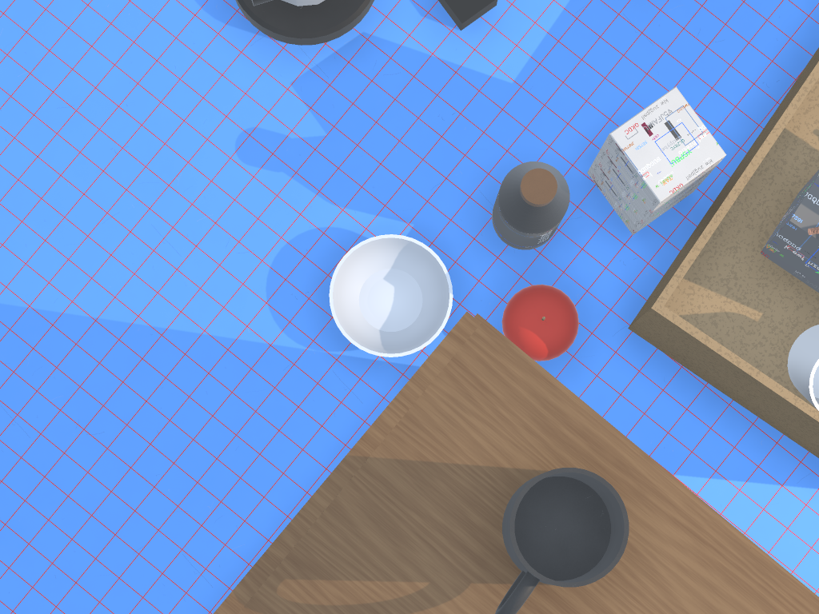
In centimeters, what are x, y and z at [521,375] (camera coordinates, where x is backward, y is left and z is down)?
(-150.1, -7.5, 4.5)

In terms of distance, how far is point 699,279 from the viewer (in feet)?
6.594

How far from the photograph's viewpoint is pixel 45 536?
1.979 meters

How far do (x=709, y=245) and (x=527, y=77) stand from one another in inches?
8.73

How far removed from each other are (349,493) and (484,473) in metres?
0.090

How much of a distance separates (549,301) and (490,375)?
1.499 ft

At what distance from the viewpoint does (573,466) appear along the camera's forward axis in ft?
4.905

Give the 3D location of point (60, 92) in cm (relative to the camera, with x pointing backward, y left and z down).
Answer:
(-202.2, 31.3, -19.2)

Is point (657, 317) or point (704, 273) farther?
point (704, 273)

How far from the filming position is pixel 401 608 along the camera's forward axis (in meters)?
1.483

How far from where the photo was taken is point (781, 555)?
1.988 meters

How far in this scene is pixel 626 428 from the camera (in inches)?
78.64

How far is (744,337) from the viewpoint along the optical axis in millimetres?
2005

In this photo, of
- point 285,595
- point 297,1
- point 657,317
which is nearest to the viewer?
point 285,595

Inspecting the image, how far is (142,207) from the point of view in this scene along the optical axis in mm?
2012

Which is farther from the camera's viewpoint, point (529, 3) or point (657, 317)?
point (529, 3)

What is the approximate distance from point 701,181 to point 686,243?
0.216 feet
